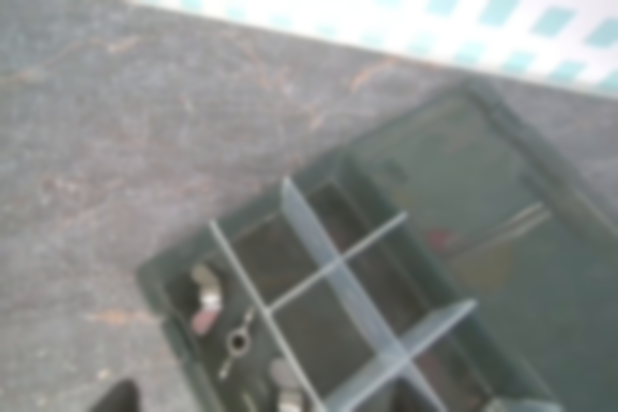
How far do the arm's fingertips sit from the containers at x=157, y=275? About 17.4 cm
